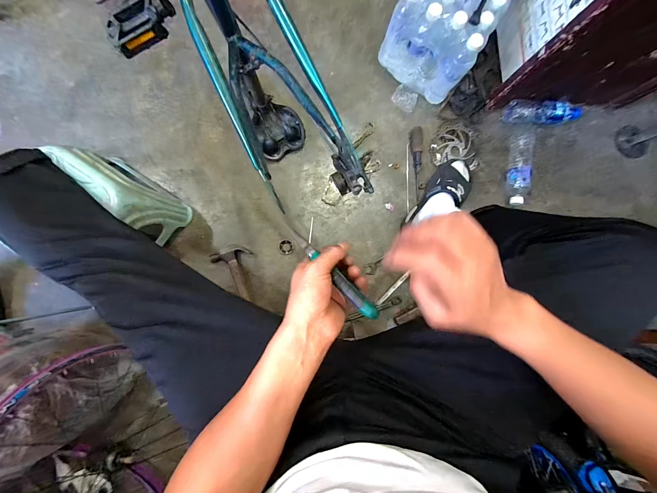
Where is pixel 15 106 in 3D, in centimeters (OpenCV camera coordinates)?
(-85.5, -38.2, 76.6)

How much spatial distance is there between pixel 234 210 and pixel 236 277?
0.639 feet

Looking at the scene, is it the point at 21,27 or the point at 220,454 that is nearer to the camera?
the point at 220,454

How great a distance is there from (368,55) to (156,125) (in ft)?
2.13

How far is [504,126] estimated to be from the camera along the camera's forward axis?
85.6 centimetres

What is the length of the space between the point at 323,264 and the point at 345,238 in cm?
48.8

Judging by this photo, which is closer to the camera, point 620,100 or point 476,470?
point 476,470

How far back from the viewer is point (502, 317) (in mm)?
275

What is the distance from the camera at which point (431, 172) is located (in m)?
0.83

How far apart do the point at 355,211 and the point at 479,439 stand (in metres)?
0.59

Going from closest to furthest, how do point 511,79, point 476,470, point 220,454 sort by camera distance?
1. point 220,454
2. point 476,470
3. point 511,79

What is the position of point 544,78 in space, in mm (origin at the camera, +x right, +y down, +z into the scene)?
(578, -449, 754)

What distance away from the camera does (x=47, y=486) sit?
687mm

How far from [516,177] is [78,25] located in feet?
4.32

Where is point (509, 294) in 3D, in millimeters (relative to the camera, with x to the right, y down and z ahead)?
(179, 47, 279)

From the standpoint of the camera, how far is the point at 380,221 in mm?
828

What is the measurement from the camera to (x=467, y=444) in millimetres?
347

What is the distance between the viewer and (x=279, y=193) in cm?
79.7

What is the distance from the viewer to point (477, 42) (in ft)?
2.12

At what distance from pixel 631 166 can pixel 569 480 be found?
0.88m

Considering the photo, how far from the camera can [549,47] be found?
626mm

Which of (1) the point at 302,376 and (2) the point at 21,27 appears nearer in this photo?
(1) the point at 302,376

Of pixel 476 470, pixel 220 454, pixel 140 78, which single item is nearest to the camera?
pixel 220 454
